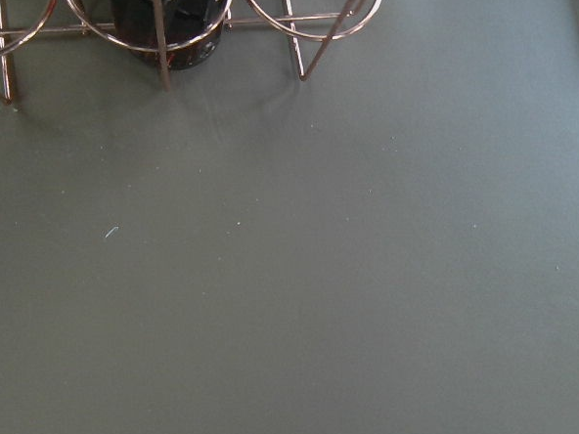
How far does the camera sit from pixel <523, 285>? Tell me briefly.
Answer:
Estimated at 331 mm.
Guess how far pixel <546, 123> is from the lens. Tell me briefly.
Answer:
Looks like 351 mm.
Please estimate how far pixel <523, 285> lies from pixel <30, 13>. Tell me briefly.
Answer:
That's roughly 377 mm.
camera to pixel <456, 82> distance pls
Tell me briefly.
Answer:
It's 338 mm away.
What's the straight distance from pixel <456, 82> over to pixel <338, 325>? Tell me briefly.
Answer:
About 199 mm apart.
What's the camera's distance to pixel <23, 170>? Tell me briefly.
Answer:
268 mm from the camera.
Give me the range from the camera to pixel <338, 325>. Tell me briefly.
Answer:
Around 298 mm.
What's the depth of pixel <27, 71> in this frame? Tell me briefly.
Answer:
I'd estimate 275 mm.
